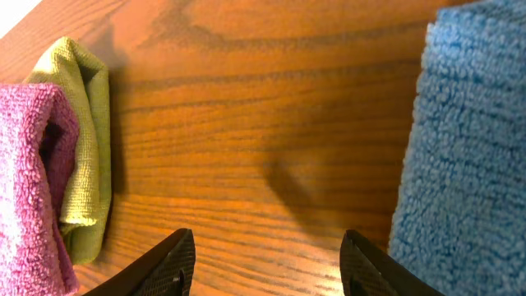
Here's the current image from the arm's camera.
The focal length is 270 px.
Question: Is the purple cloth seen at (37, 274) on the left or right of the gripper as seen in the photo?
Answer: left

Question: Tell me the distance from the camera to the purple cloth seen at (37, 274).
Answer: 15.7 centimeters

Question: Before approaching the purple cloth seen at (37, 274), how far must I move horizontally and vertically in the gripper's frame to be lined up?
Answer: 13.4 centimeters to the left and 6.4 centimeters down

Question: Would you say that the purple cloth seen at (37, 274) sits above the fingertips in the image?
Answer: no

